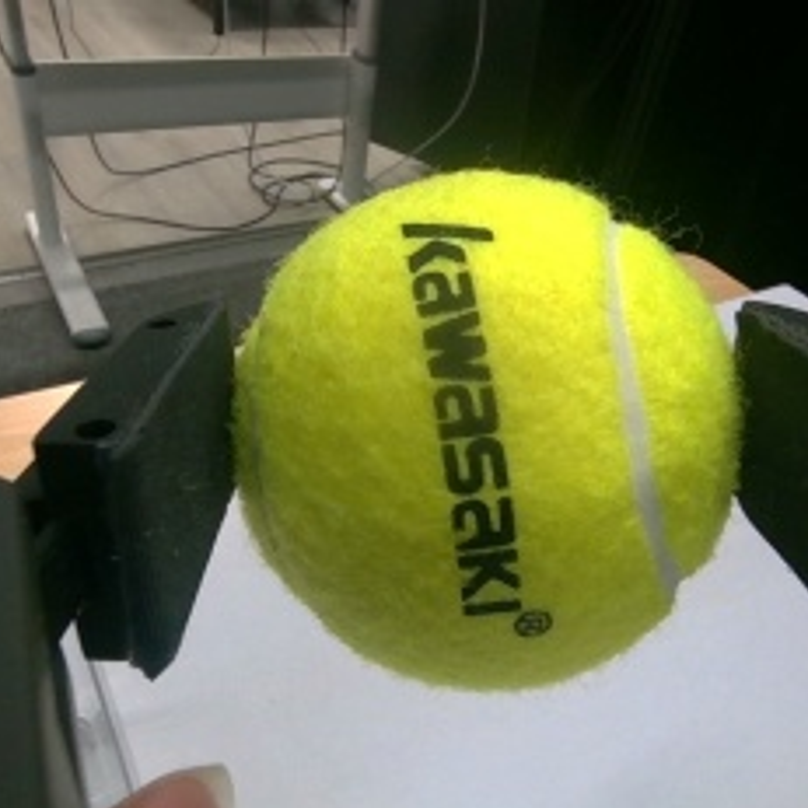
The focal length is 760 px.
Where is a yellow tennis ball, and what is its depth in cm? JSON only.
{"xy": [487, 410], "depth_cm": 6.8}
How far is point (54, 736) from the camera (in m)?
0.05
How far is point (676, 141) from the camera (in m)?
1.47
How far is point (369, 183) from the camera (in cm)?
225.2
